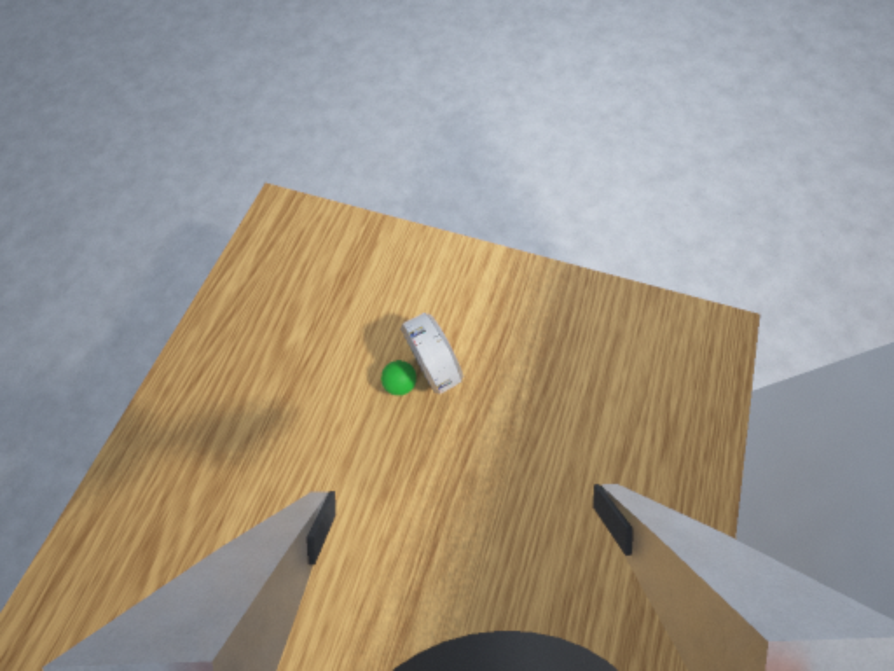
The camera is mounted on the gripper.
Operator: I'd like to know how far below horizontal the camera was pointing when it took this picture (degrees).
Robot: 69
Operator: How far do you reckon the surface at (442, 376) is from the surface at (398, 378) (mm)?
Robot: 57
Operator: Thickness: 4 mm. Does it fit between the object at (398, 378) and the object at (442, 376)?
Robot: Yep.
